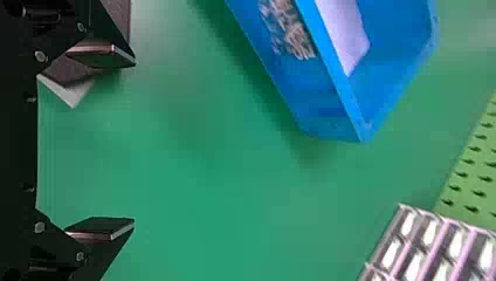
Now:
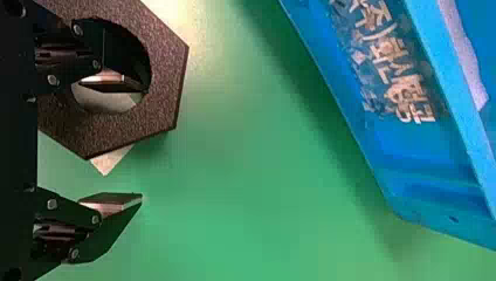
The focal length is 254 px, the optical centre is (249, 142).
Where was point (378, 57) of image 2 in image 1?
[276, 9]
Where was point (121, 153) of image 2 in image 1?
[86, 88]
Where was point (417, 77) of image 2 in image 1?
[301, 25]
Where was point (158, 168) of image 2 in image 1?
[116, 100]
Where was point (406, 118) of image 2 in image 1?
[300, 56]
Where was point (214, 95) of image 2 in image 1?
[155, 42]
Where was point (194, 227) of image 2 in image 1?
[151, 146]
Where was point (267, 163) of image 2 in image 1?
[203, 95]
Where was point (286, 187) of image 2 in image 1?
[219, 114]
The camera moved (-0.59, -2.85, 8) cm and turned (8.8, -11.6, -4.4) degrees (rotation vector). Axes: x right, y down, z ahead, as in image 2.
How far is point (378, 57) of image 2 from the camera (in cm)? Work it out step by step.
In image 1: (276, 9)
Lens distortion: small
With the camera's turn undone = (276, 9) rotated by (-8.8, 11.6, 4.4) degrees = (335, 55)
Parallax in x = 335 - 378 = -43 px
Pixels from centre = 335 - 249 = 86 px
Depth = (focal length * move right - pixels from centre * move ahead) / parallax = (254 * (-0.59) - 86 * 8) / (-43) = (-149.86 - 688) / (-43) = -837.86 / (-43) = 19.5 cm
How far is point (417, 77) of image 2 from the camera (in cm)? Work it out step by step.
In image 1: (301, 25)
Lens distortion: small
With the camera's turn undone = (301, 25) rotated by (-8.8, 11.6, 4.4) degrees = (361, 70)
Parallax in x = 361 - 417 = -56 px
Pixels from centre = 361 - 249 = 112 px
Depth = (focal length * move right - pixels from centre * move ahead) / parallax = (254 * (-0.59) - 112 * 8) / (-56) = (-149.86 - 896) / (-56) = -1045.86 / (-56) = 18.7 cm
